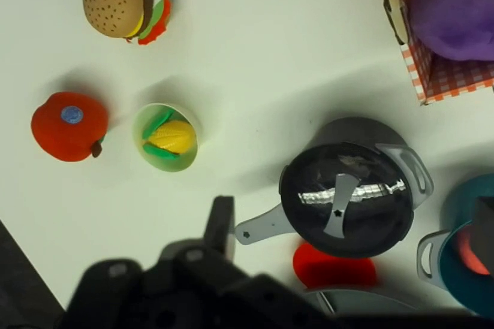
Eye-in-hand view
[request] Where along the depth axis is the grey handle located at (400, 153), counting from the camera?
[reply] It's 348 mm away.
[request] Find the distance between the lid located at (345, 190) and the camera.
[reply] Estimated at 361 mm.
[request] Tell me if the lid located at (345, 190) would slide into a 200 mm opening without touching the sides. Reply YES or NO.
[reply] YES
